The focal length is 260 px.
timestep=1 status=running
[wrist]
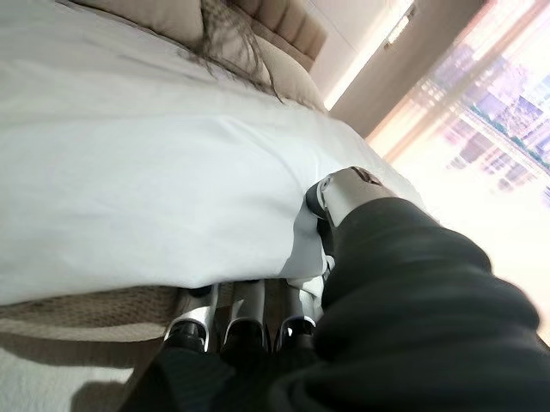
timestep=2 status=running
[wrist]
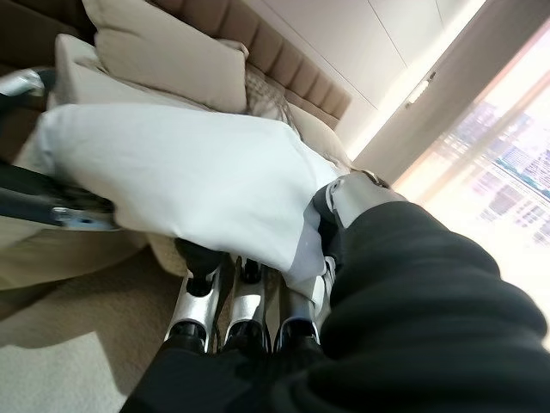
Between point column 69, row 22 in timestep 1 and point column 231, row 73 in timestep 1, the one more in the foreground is point column 69, row 22 in timestep 1.
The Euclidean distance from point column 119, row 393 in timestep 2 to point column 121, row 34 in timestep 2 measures 101.6 centimeters.
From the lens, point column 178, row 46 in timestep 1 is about 96.0 centimeters away.
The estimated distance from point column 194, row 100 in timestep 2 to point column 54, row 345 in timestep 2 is 97.0 centimeters.
